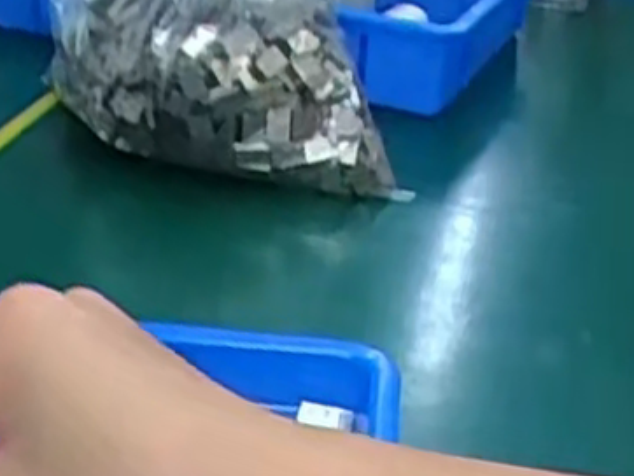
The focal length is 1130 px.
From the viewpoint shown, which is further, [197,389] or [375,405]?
[375,405]

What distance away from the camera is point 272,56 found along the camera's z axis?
1.904 ft

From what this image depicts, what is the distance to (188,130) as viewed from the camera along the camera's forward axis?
57.8cm

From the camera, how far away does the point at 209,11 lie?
1.990 ft

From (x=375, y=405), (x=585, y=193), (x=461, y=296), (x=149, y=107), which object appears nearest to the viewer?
(x=375, y=405)

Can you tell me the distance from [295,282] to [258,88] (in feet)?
0.363

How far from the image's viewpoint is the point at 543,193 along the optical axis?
0.609m

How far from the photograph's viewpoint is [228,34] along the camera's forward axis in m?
0.572

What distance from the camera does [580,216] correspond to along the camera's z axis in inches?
24.18

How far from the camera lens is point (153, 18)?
62.9 cm

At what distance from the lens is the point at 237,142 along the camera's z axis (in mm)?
583

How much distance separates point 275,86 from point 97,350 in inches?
12.26

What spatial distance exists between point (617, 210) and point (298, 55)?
200 mm

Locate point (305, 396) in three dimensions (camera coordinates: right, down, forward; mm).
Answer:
(-4, 59, 426)

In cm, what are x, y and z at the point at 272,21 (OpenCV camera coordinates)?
(-2.3, -11.3, 59.2)

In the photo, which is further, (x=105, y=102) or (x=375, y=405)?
(x=105, y=102)

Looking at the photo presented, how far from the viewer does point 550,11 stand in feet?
3.022

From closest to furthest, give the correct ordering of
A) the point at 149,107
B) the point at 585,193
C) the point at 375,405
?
the point at 375,405 < the point at 149,107 < the point at 585,193

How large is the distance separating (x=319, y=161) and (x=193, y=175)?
67 millimetres

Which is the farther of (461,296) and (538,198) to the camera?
(538,198)

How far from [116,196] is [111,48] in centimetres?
8.1

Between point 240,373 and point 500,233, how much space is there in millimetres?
184

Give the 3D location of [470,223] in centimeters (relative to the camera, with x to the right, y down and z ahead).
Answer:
(7.9, -0.8, 58.4)
